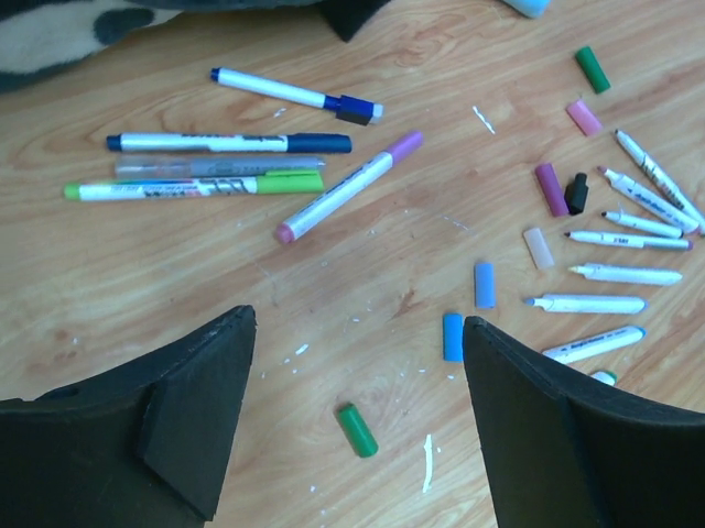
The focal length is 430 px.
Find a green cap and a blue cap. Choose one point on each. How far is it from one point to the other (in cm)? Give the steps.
Green cap: pixel (288, 184), depth ≈ 26.1 cm
Blue cap: pixel (454, 321), depth ≈ 28.1 cm
Gap in the image plane ≈ 13.6 cm
Depth gap = 28.1 - 26.1 = 2.0 cm
Straight-line distance = sqrt(gap in the image plane^2 + depth gap^2) = sqrt(13.6^2 + 2.0^2) = 13.7 cm
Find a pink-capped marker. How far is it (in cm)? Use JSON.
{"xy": [336, 197], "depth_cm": 27.0}
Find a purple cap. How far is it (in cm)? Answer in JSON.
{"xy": [400, 149], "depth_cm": 28.9}
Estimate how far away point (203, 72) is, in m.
0.267
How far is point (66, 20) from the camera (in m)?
0.196
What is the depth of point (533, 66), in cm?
35.7
